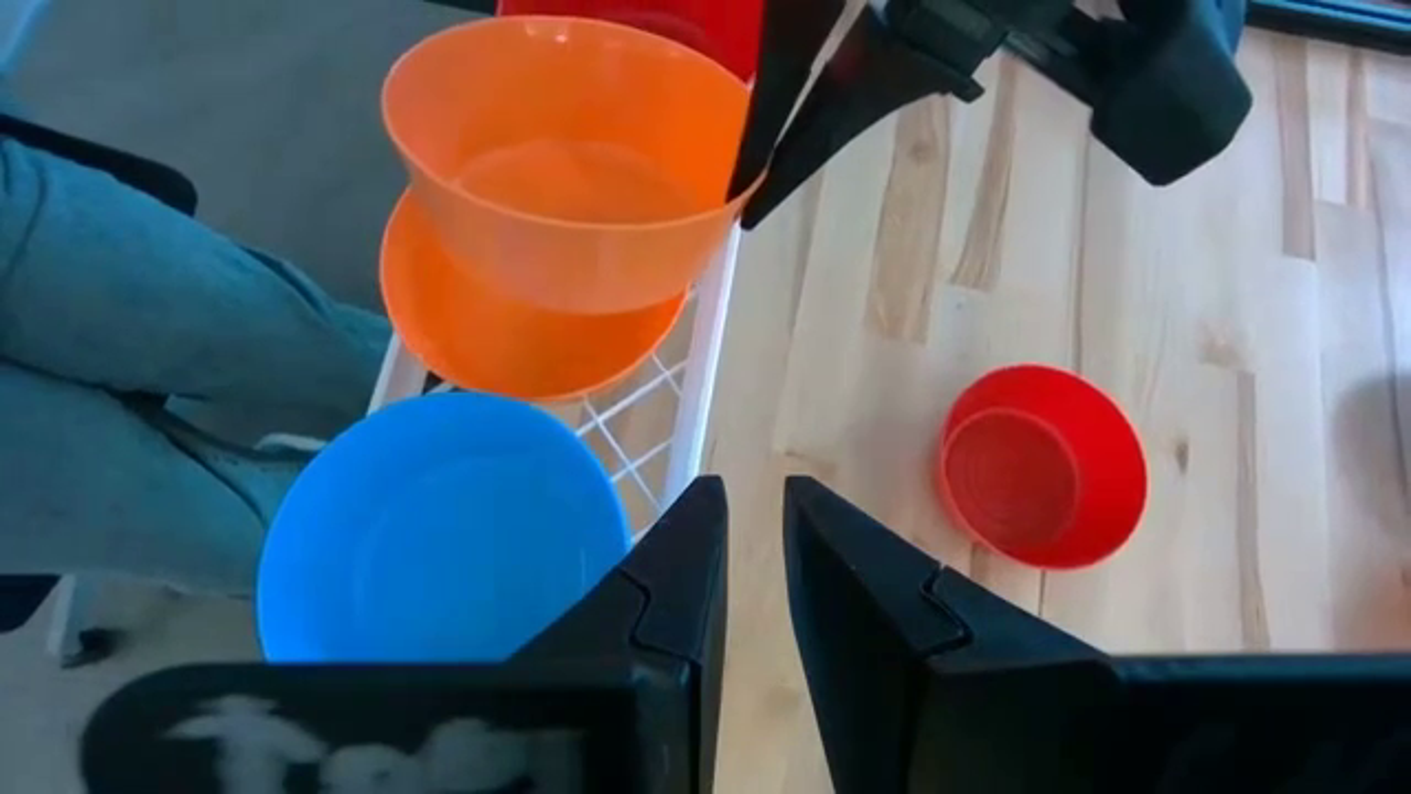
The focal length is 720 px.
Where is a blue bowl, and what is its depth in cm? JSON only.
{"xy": [448, 532], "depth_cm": 27.2}
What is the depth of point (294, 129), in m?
1.465
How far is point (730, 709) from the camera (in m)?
0.404
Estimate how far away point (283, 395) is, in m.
0.832
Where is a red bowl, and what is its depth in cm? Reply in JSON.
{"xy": [1041, 466], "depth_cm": 44.9}
